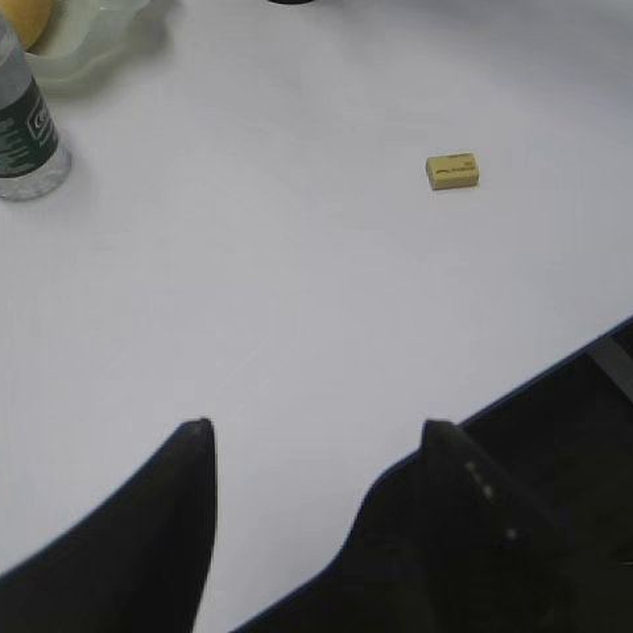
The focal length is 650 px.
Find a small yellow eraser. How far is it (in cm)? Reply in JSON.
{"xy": [456, 170], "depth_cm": 44.0}
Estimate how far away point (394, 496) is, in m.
0.35
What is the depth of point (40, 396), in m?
0.36
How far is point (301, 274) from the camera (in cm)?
40.6
